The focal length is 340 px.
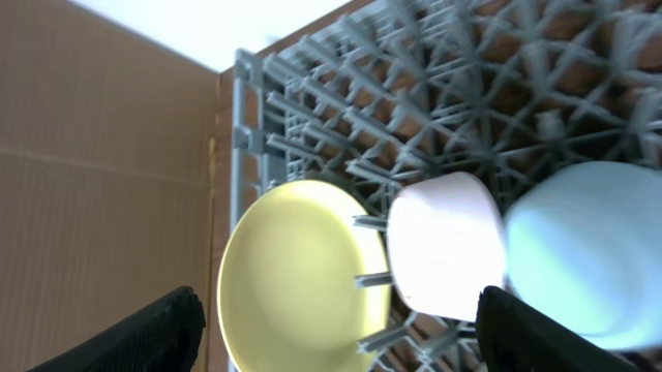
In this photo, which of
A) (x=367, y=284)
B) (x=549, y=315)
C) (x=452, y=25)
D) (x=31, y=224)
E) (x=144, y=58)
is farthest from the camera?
(x=144, y=58)

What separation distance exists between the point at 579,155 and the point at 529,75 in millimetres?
85

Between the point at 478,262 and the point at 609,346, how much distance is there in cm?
8.1

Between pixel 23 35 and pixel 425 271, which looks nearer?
pixel 425 271

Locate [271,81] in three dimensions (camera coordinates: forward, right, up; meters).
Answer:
(0.468, -0.086, 0.147)

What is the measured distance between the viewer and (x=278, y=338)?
0.918ft

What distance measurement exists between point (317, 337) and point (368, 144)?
0.717 ft

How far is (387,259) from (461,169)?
0.12 meters

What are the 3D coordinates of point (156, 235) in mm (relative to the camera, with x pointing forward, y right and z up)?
(502, -266, -73)

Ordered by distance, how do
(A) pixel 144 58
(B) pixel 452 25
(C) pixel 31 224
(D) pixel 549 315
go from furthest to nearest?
(A) pixel 144 58
(C) pixel 31 224
(B) pixel 452 25
(D) pixel 549 315

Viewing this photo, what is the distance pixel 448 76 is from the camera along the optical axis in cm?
34.9

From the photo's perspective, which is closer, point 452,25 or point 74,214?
point 452,25

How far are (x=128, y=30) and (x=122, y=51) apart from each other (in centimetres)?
3.7

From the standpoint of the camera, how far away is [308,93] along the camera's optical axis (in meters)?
0.47

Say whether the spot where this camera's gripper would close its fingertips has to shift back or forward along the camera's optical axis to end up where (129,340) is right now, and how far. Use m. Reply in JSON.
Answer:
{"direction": "back", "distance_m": 0.031}

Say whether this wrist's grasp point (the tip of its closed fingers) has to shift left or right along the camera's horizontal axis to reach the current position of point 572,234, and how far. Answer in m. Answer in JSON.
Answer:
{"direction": "right", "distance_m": 0.139}

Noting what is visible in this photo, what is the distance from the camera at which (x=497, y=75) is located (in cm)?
31.9

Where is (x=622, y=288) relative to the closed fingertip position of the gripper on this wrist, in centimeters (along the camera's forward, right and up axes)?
(8.0, 15.3, -2.0)

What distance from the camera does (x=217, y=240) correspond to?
0.56 m

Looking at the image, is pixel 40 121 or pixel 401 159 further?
pixel 40 121

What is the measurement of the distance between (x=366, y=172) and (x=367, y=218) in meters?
0.05

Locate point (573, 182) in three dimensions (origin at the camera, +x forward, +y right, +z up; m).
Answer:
(0.205, 0.148, 0.003)

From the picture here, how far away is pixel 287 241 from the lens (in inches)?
11.94

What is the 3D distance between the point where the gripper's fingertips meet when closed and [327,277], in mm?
235

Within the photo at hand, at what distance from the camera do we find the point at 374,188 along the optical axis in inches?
15.06

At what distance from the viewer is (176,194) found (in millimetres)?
537

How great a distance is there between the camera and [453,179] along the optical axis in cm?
25.4
